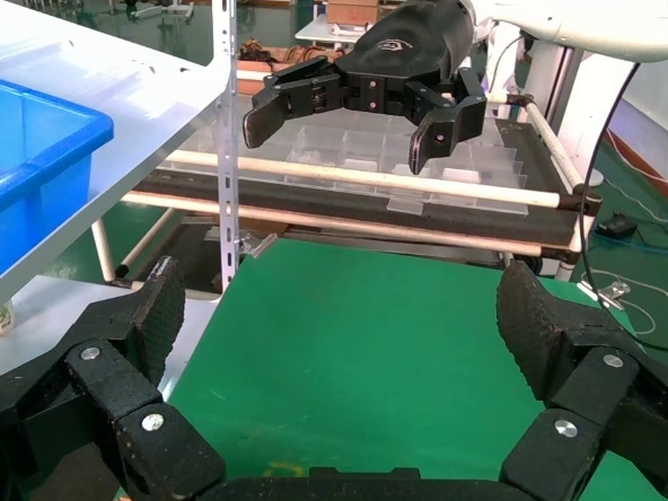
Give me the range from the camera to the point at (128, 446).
3.3 inches.
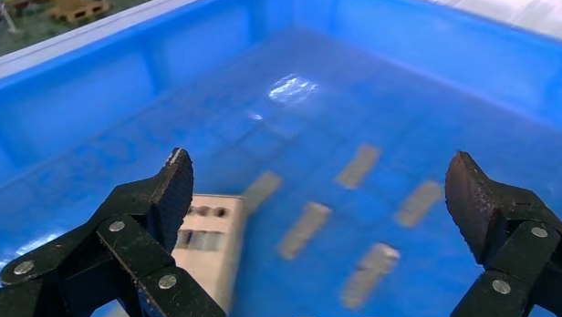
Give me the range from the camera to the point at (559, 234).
4.1 inches.
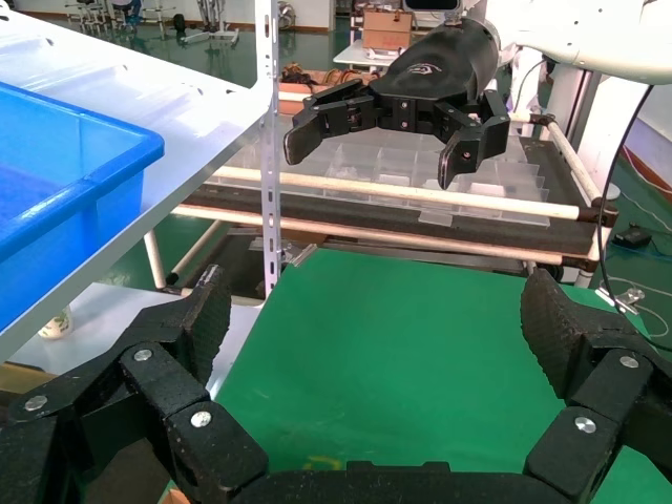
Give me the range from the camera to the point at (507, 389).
23.3 inches.
